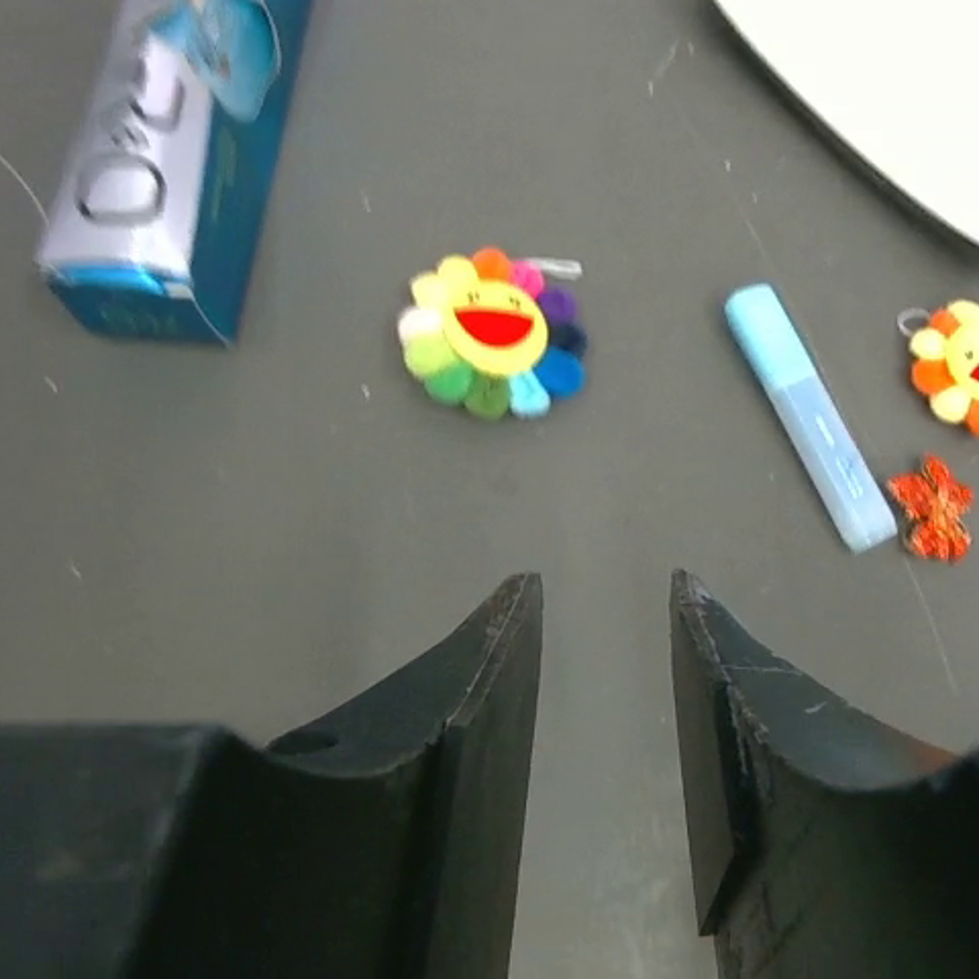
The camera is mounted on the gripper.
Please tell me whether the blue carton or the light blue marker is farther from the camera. The light blue marker is the farther one.
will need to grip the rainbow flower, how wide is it 2.8 inches or so.
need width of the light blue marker 0.9 inches wide.
